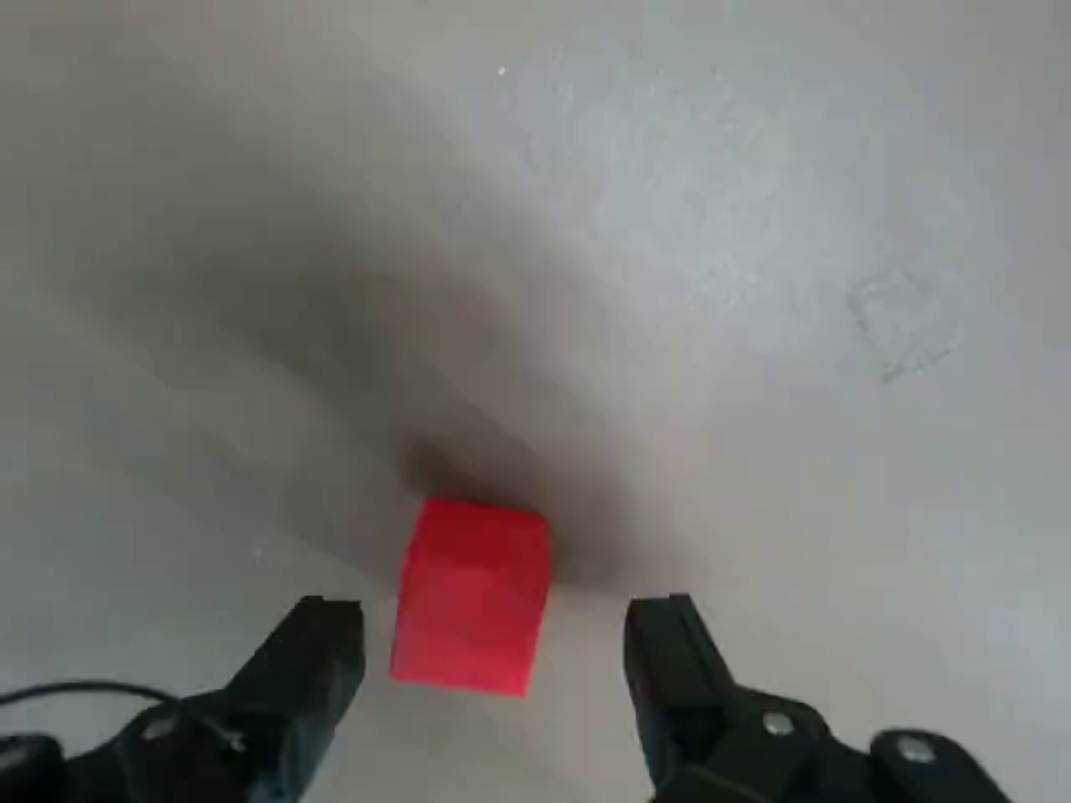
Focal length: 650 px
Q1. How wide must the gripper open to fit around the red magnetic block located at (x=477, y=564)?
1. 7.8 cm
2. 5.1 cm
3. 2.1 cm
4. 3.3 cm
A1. 4

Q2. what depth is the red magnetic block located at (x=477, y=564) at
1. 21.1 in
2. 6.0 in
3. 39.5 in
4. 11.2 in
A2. 2

